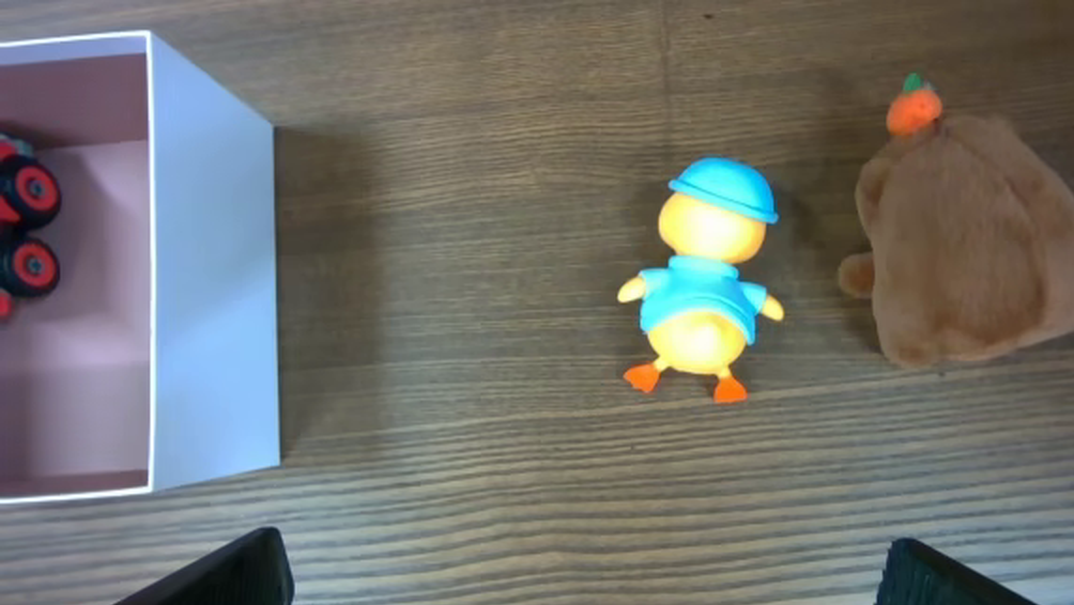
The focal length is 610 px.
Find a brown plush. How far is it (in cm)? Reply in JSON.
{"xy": [977, 237], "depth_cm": 24.2}
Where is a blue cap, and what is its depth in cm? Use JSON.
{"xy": [725, 186], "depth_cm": 27.8}
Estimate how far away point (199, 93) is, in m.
0.281
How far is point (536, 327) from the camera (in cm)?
32.4
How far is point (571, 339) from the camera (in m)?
0.323
